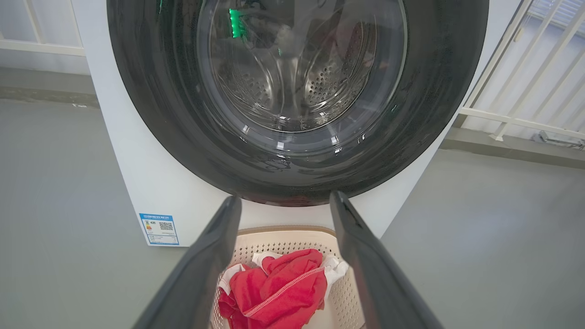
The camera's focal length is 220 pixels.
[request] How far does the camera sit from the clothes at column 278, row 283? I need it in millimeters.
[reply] 371 mm
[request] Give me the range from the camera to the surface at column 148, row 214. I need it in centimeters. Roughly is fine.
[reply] 43 cm
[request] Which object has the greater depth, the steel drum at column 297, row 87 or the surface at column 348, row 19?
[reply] the steel drum at column 297, row 87
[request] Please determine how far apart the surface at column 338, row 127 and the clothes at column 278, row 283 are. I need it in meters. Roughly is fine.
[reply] 0.28 m
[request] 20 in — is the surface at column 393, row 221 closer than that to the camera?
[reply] no
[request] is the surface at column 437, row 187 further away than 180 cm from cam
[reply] no
